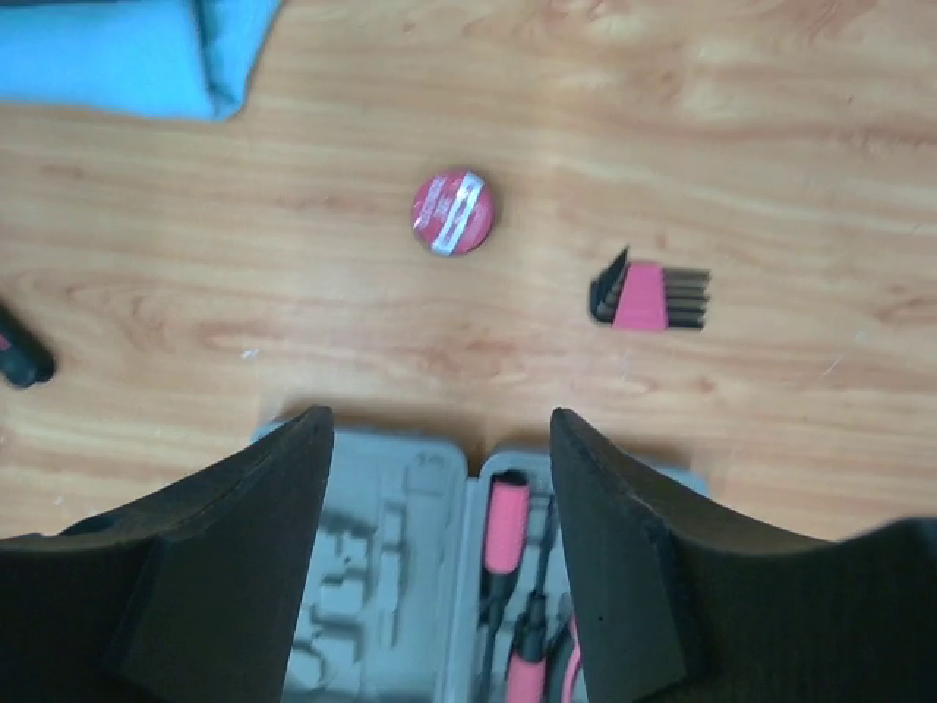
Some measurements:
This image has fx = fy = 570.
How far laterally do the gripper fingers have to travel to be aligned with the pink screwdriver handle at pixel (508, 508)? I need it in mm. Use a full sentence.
The left/right displacement of the pink screwdriver handle at pixel (508, 508) relative to the tool tip is 31mm to the right.
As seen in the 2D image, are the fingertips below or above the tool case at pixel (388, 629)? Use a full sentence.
In the 2D image, the fingertips are above the tool case at pixel (388, 629).
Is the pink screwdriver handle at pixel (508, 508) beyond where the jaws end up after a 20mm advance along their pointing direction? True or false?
True
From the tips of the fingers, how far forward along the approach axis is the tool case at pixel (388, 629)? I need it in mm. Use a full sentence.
The axial distance from the jaws to the tool case at pixel (388, 629) is 14mm.
